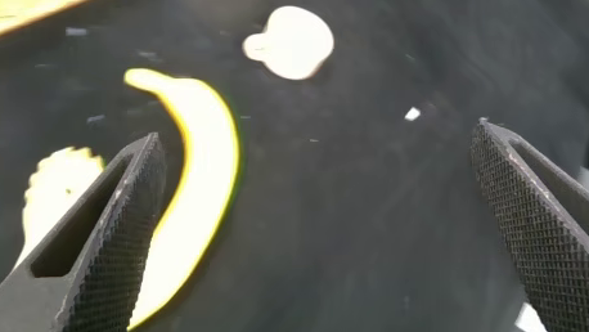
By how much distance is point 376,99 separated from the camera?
1.366 feet

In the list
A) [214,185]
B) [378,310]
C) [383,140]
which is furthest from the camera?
[383,140]

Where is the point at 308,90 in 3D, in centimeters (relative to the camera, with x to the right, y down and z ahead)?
(1.2, -7.0, 38.7)

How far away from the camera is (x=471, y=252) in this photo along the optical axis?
39.0 centimetres

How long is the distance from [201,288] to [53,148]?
0.140 m

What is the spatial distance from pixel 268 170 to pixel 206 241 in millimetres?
85

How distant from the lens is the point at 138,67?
329 mm

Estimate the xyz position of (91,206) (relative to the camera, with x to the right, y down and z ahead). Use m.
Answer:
(-0.044, 0.009, 0.088)

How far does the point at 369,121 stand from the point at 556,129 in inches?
10.77

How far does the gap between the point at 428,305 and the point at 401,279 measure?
31 millimetres

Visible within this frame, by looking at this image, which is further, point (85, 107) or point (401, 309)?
point (401, 309)

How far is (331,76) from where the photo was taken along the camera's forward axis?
40.5cm

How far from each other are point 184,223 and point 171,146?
0.072 metres

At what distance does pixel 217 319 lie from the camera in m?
0.281

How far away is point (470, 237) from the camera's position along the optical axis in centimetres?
39.6

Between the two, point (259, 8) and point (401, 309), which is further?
point (259, 8)

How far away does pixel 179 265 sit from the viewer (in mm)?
264

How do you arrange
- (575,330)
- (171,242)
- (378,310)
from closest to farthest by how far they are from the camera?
(575,330)
(171,242)
(378,310)

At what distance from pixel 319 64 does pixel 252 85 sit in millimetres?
77

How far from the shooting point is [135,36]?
0.338m

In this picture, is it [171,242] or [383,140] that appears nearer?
[171,242]

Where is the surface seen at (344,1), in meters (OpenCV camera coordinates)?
(0.054, -0.181, 0.454)

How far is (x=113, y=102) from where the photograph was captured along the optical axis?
31.0 cm
